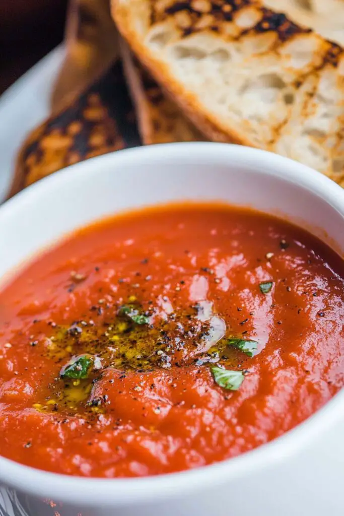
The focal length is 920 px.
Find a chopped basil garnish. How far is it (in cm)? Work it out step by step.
Pixel: (228, 378)
Opposite edges: (211, 372), (242, 383)
Apparent span = sqrt((242 - 211)^2 + (383 - 372)^2) = 33 px
Real span ≈ 1.1 cm
Depth = focal length * real span / apparent span = 920 * 1.1 / 33 = 30.7 cm
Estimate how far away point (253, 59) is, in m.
0.445
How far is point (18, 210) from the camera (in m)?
0.374
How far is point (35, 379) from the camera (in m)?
0.341
